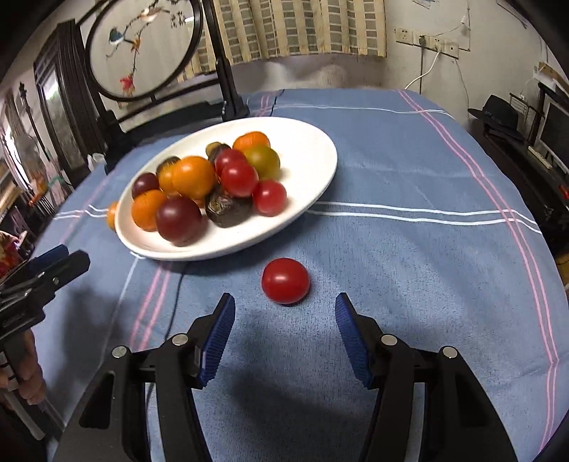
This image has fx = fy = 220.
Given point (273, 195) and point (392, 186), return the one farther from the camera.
point (392, 186)

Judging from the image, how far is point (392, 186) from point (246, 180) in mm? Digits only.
149

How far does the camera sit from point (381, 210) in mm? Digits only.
186

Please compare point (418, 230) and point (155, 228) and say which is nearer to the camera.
point (418, 230)

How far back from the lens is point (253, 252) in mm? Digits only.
175

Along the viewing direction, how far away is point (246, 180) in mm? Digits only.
163

